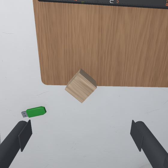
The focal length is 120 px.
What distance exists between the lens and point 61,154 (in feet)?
0.952

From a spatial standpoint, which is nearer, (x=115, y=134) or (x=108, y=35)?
(x=108, y=35)

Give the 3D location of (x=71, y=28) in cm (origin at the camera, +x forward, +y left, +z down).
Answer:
(20.1, 2.0, -9.1)

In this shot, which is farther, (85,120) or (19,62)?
(85,120)

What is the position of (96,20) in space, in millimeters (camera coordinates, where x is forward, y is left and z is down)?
(196, -20, -101)

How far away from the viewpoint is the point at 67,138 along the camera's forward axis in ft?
0.901

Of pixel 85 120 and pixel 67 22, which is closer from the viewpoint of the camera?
pixel 67 22

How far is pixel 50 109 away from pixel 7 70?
11.1cm

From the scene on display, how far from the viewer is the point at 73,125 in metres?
0.263

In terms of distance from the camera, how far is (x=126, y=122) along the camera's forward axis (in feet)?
0.836

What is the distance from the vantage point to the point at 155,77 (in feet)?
0.725

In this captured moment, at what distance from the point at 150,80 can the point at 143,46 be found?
62mm

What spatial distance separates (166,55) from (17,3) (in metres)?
0.256

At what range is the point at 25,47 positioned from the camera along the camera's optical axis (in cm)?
21.5

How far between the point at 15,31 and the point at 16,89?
0.345 ft

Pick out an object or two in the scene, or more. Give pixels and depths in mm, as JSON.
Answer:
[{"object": "plug", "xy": [34, 112], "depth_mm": 247}, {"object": "cube", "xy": [81, 85], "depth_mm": 194}]

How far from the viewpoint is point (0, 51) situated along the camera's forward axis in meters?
0.219

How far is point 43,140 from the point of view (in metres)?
0.279
